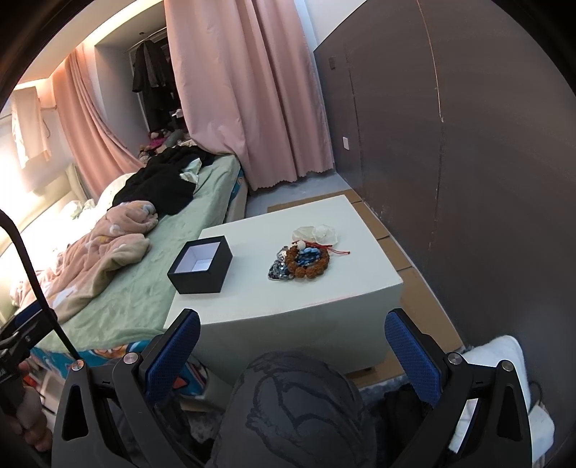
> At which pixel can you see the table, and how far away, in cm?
(288, 298), 36 centimeters
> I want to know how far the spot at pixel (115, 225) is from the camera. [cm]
61 centimeters
